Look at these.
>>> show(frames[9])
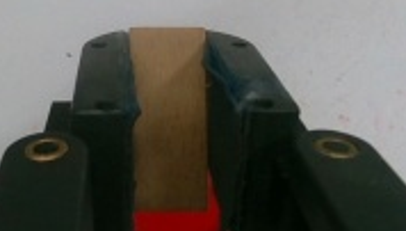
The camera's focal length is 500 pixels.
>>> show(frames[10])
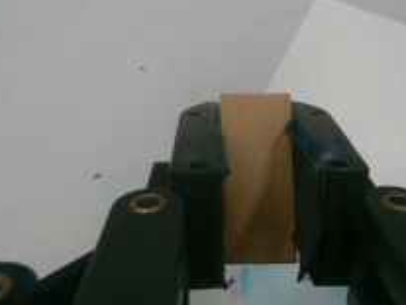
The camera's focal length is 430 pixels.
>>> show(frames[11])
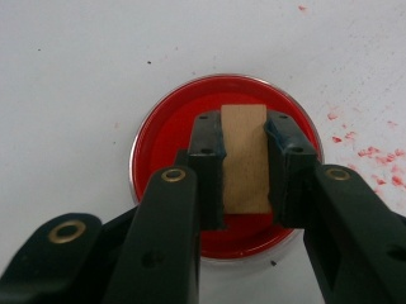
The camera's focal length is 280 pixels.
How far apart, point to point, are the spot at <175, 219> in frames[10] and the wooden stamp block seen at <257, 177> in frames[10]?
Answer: 1.3 inches
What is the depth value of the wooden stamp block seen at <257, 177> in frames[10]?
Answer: 4.0 inches
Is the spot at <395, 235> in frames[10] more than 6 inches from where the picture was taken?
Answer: no
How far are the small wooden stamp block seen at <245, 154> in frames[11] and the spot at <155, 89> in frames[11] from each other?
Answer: 2.5 inches
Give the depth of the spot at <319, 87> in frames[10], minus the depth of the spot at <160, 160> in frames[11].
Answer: 2.6 inches
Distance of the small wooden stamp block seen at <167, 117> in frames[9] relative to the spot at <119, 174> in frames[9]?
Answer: 0.9 inches
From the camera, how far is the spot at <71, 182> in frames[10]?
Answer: 7.3 inches
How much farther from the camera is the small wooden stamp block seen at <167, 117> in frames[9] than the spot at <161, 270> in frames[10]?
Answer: 1.6 inches
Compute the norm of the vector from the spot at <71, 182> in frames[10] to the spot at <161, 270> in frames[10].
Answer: 5.3 inches
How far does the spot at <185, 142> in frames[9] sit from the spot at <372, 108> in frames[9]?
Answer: 5.2 inches
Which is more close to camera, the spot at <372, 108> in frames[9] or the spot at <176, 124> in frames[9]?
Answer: the spot at <176, 124> in frames[9]
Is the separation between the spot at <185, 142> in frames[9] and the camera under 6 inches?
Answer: yes
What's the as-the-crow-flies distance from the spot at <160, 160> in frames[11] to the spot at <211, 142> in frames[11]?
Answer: 1.5 inches
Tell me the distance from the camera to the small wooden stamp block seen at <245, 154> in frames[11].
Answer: 4.0 inches
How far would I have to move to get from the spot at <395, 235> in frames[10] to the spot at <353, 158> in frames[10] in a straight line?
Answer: 0.8 inches
